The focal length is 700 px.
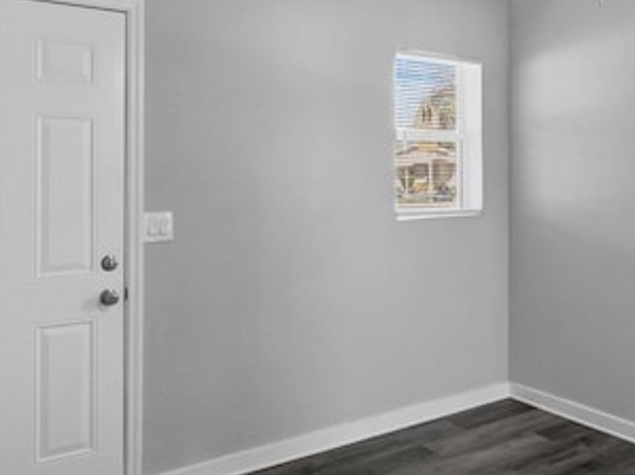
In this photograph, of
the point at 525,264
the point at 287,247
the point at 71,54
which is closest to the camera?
the point at 71,54

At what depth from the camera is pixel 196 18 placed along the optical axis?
3.18 meters

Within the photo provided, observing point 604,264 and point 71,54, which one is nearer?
point 71,54

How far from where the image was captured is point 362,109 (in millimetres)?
3694

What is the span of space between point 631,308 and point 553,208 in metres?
0.74

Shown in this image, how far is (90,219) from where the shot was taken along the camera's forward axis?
3.01 meters

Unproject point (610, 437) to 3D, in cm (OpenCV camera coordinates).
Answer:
(158, 107, 370)

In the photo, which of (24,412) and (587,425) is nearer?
(24,412)

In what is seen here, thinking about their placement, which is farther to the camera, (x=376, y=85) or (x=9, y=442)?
(x=376, y=85)

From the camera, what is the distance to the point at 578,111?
3815 millimetres

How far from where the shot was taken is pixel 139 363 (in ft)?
10.3

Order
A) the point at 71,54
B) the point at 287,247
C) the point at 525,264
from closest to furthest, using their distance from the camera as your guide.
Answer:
the point at 71,54 → the point at 287,247 → the point at 525,264

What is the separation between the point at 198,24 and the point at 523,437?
2698 mm

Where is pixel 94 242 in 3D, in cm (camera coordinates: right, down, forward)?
(-92, 1, 303)

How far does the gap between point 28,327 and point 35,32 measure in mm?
1171

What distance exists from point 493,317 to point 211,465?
76.0 inches

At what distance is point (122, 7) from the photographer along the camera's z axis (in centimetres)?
299

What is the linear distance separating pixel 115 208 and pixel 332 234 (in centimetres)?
112

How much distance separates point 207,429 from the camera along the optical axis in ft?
11.0

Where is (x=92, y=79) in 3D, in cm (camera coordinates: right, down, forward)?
(-93, -67, 296)

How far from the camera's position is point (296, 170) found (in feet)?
11.5

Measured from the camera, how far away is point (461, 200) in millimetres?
4224

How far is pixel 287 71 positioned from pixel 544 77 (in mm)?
1616
